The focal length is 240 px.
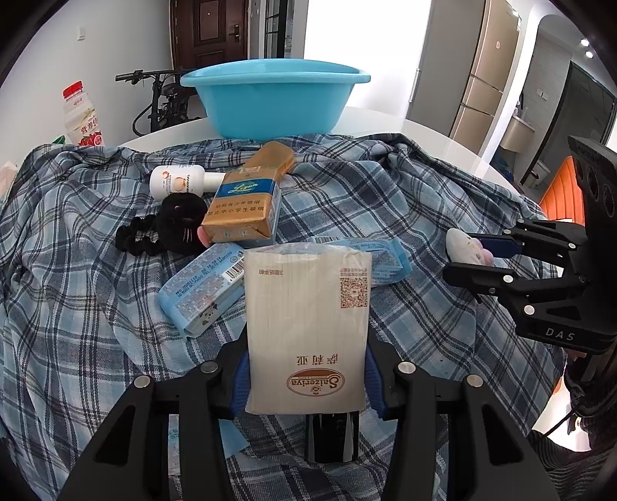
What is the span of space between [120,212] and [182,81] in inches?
7.79

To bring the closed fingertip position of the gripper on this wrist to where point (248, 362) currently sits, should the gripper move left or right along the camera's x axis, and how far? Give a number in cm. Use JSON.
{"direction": "left", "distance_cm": 2.4}

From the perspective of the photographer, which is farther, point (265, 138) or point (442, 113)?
point (442, 113)

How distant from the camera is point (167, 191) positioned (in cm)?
20.6

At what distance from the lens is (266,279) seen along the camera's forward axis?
0.092 metres

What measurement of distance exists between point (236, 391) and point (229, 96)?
1.010ft

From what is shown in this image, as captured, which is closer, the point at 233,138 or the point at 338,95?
the point at 338,95

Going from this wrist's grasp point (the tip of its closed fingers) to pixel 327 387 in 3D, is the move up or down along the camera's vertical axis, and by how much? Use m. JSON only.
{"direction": "down", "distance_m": 0.018}

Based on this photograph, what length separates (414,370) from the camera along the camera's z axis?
73 millimetres

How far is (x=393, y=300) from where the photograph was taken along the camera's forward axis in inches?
7.20

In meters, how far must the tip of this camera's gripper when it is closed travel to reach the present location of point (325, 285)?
0.047

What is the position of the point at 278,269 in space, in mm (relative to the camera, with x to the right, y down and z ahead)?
(-12, 3, 93)

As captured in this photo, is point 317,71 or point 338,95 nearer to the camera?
point 338,95

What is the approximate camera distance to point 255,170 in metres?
0.213

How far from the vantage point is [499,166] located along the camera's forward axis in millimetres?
2084

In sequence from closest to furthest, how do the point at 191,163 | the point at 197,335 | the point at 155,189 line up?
the point at 197,335 < the point at 155,189 < the point at 191,163

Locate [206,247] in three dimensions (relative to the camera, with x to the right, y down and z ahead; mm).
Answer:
(-83, -11, 181)

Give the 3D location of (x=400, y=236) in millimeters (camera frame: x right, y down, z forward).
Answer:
(94, -24, 228)

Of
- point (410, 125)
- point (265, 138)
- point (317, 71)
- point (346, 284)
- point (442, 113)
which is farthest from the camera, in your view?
point (442, 113)

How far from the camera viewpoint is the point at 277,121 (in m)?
0.271

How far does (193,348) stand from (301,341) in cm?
9.7

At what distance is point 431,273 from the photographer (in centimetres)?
20.2

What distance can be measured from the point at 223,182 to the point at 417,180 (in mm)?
207

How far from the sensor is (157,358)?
0.129 m

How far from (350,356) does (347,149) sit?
9.58 inches

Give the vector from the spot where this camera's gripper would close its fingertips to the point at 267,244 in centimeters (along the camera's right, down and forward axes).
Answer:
(-3.4, -4.8, 6.3)

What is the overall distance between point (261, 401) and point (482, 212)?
1.118 ft
